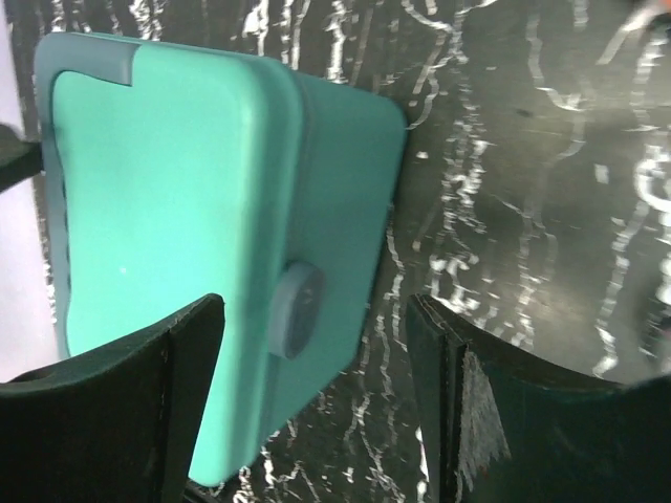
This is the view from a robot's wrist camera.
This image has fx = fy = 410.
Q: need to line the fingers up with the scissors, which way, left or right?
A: right
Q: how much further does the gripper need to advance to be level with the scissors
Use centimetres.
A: 13.2
